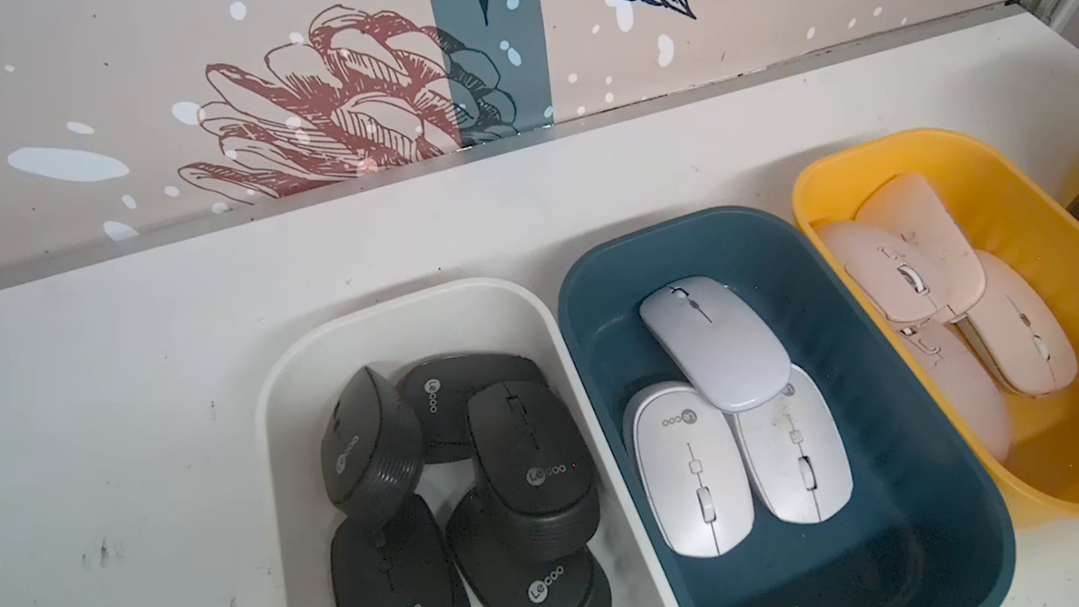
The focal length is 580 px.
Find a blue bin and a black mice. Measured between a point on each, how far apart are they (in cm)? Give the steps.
Blue bin: pixel (898, 572), depth ≈ 31.9 cm
Black mice: pixel (534, 468), depth ≈ 29.0 cm
Difference across the image ≈ 20.5 cm
Depth difference = 31.9 - 29.0 = 2.9 cm
Straight-line distance = √(difference across the image² + depth difference²) = √(20.5² + 2.9²) = 20.7 cm
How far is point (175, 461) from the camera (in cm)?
35.7
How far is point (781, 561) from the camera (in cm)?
32.2
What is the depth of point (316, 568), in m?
0.293
